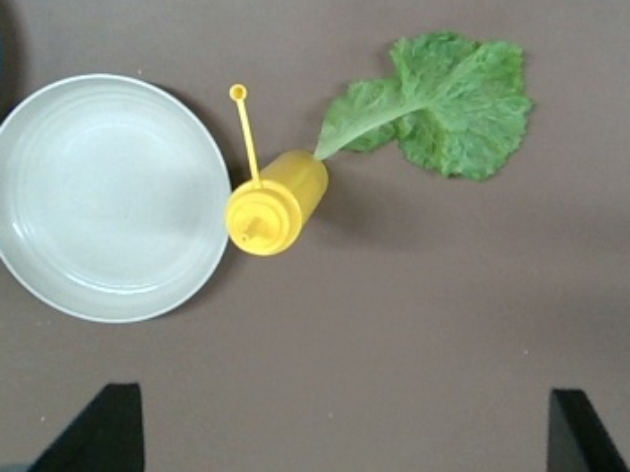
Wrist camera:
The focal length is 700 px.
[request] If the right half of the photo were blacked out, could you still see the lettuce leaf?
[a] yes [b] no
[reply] b
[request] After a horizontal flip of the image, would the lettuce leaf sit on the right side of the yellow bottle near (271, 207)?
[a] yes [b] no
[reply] b
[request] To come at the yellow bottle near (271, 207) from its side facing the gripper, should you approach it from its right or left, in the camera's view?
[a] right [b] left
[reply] a
